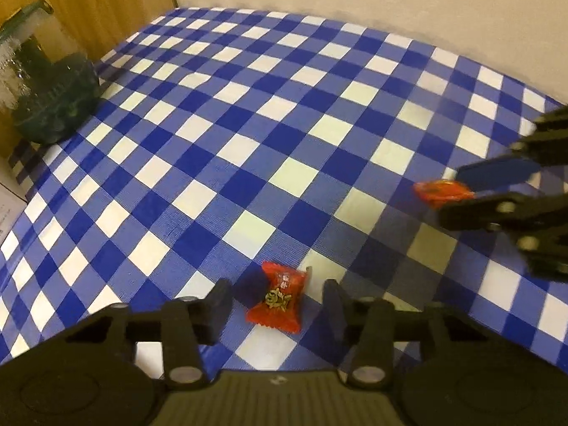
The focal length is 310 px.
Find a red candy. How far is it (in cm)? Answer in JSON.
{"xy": [277, 311], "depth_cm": 17.2}
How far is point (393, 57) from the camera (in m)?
0.29
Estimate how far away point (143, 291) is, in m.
0.20
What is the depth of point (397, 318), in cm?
8.6
